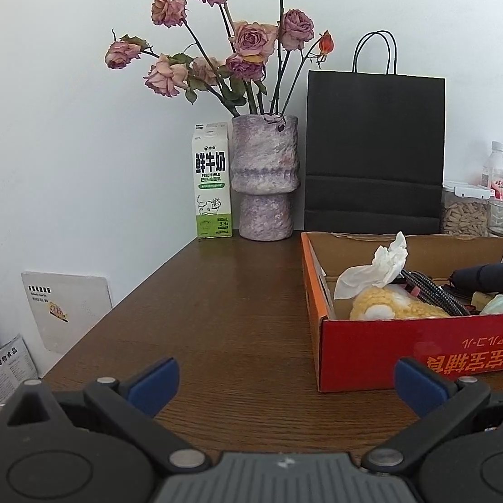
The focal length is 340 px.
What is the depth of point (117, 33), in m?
0.60
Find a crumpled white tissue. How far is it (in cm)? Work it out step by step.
Pixel: (374, 267)
Endpoints: (334, 300), (407, 248)
Size in the image = √((407 − 334)² + (300 − 248)²) = 90 px
Real size ≈ 9.0 cm
Depth = focal length × real size / size in the image = 340 × 9.0 / 90 = 34.0 cm
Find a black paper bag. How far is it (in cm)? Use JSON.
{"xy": [375, 153], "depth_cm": 56.1}
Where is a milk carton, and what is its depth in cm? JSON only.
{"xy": [211, 181], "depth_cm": 63.2}
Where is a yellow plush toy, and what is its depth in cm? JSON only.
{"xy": [389, 308], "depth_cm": 28.2}
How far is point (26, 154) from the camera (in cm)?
75.7
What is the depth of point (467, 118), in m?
0.60
